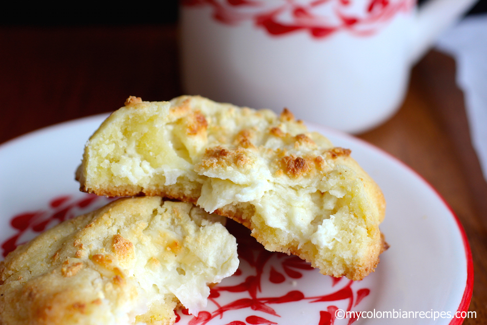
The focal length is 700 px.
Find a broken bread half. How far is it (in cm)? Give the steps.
Pixel: (243, 176)
Edges: (100, 126), (379, 221)
Size in the image = √((379 - 100)² + (221 - 126)²) = 295 px
Physical size ≈ 7.8 cm
Depth = focal length × physical size / size in the image = 700 × 7.8 / 295 = 18.5 cm
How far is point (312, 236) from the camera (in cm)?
17.6
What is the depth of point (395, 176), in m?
0.228
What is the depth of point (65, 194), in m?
0.225
